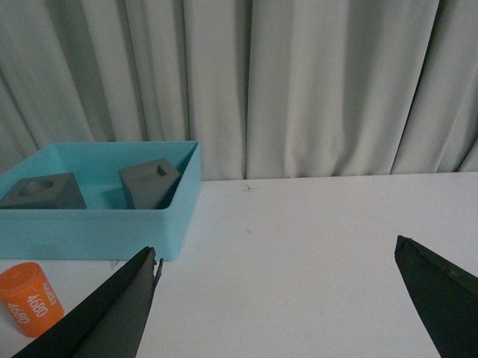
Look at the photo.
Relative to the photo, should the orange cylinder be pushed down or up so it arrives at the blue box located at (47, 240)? Up
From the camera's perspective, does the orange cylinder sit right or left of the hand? Left
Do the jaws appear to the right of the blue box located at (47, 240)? Yes
